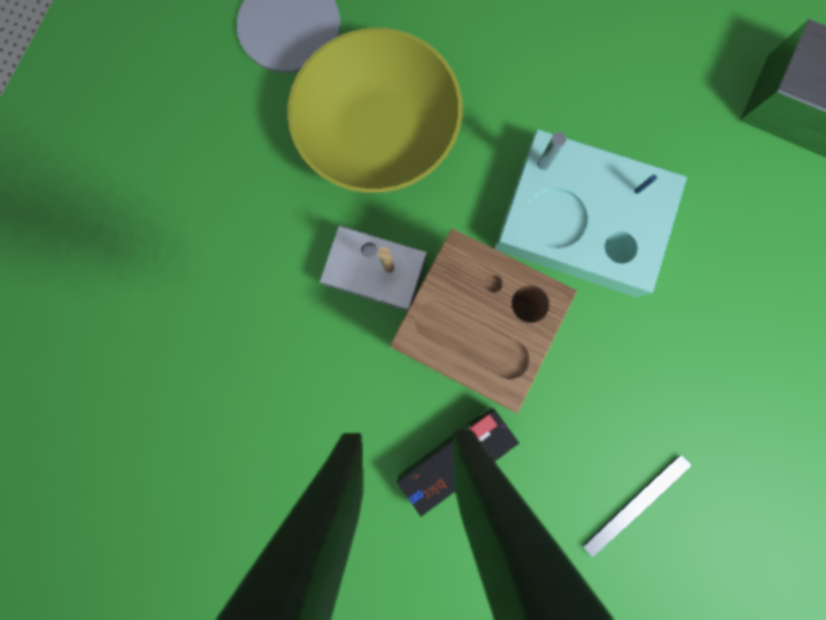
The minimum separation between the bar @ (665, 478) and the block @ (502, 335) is 4.7 inches.
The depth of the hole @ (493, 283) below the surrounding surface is 0.2 inches.
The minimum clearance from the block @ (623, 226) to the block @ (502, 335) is 0.8 inches.
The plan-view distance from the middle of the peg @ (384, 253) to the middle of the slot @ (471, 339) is 3.3 inches.
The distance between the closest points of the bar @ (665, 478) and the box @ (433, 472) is 3.6 inches.
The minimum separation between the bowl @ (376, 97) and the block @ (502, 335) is 2.1 inches.
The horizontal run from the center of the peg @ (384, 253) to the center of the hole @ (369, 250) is 0.8 inches.
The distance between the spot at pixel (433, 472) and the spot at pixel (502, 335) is 4.5 inches.
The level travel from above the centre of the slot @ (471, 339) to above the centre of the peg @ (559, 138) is 6.0 inches.
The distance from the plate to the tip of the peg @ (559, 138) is 1.6 inches.
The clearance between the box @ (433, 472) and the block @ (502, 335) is 0.2 inches.
